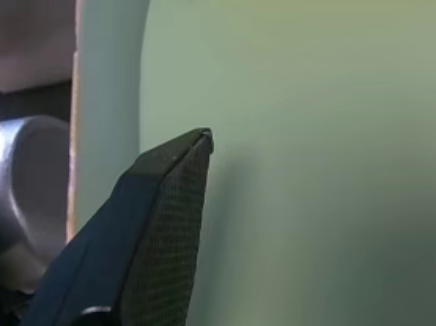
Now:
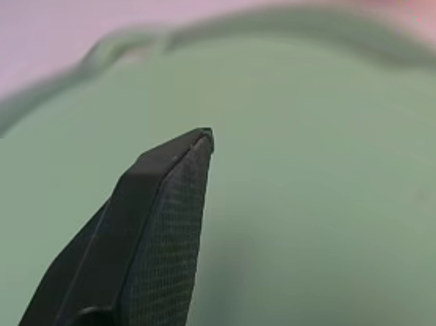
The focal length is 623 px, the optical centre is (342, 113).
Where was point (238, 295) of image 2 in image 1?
[412, 121]
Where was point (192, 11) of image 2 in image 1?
out of view
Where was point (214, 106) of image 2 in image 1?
out of view
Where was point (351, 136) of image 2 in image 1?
out of view
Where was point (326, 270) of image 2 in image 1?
out of view
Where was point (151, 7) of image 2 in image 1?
out of view
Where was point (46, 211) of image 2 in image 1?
out of view
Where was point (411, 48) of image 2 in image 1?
out of view
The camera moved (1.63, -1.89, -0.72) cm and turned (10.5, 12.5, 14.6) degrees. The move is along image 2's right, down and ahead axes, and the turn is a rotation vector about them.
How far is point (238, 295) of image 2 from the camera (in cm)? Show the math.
In image 1: (412, 121)
Lens distortion: small
With the camera's turn undone = (412, 121) rotated by (-10.5, -12.5, -14.6) degrees = (291, 235)
Parallax in y = 235 - 295 = -60 px
Pixels from centre = 235 - 113 = 122 px
Depth = (focal length × move down - pixels from centre × move ahead) / parallax = (623 × (-1.89) - 122 × (-0.72)) / (-60) = (-1177.47 - (-87.84)) / (-60) = -1089.63 / (-60) = 18.2 cm
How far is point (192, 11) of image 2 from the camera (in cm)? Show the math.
In image 1: out of view, so can't triangulate
Estimated depth ≈ 30.5 cm
